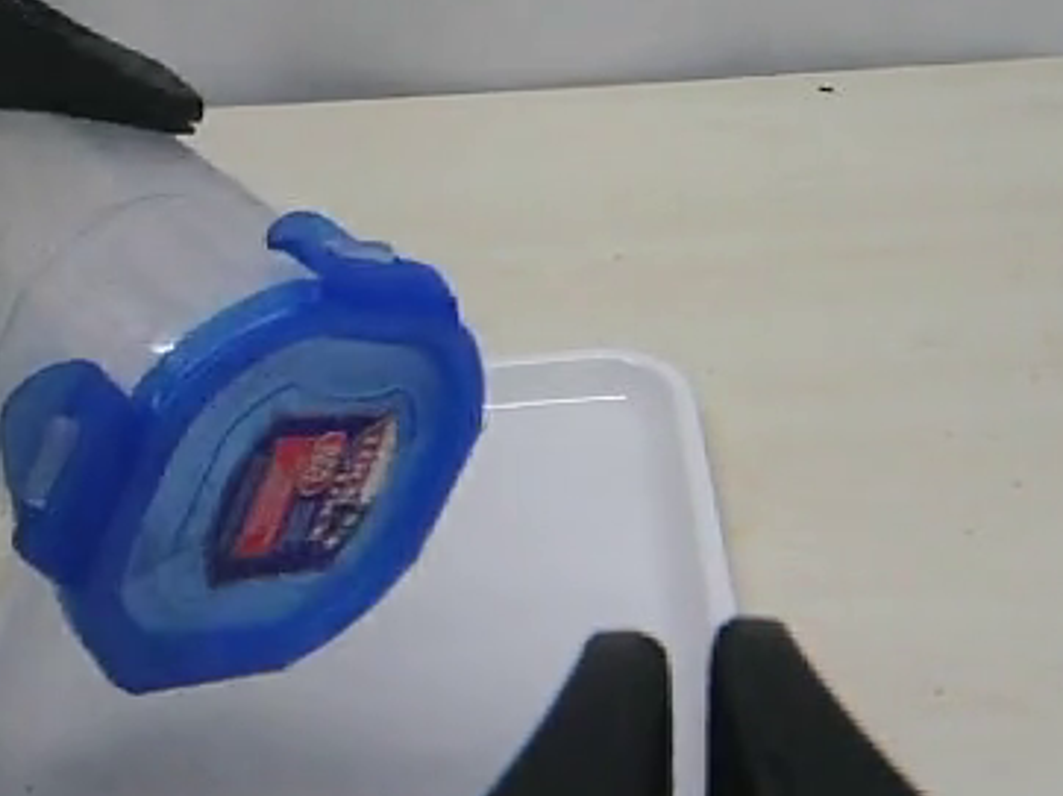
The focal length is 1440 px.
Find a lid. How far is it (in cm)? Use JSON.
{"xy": [154, 524], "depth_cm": 19.8}
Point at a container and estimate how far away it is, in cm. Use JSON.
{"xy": [212, 395], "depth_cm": 19.2}
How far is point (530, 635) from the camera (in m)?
0.380
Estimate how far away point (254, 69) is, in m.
0.682
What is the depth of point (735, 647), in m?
0.110
